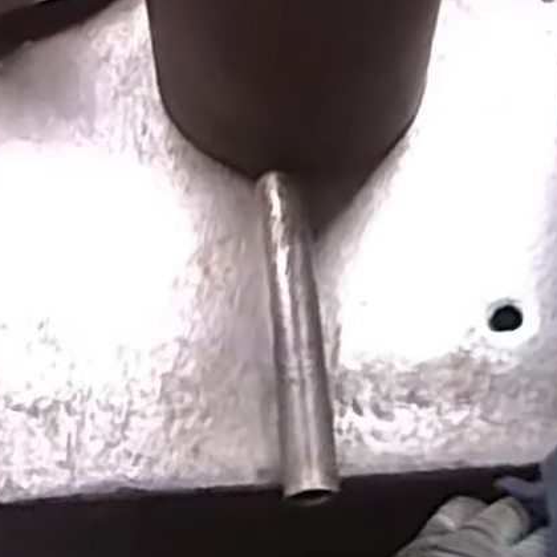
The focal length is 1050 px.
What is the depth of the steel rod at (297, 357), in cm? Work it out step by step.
Edges: (286, 177), (310, 501)
Real size ≈ 13.4 cm
Size in the image = √((310 - 286)² + (501 - 177)²) = 325 px
Depth = focal length × real size / size in the image = 1050 × 13.4 / 325 = 43.3 cm
